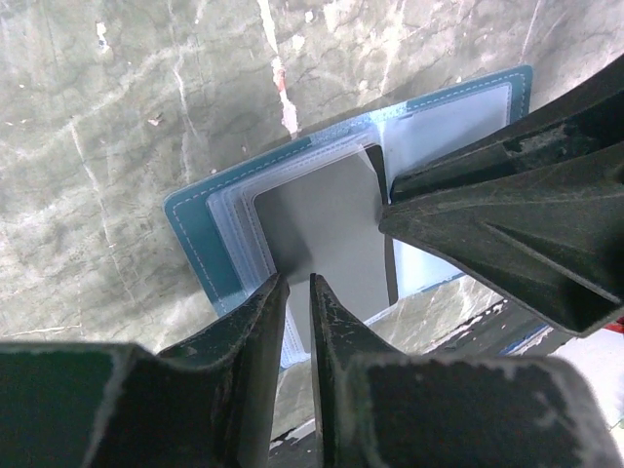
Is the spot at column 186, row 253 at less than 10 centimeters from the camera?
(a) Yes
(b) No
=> b
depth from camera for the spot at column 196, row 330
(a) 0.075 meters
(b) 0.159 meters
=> b
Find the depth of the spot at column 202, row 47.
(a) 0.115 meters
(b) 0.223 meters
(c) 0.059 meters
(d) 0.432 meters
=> a
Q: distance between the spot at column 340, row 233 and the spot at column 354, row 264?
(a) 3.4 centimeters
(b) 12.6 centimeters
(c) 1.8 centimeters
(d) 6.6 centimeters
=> c
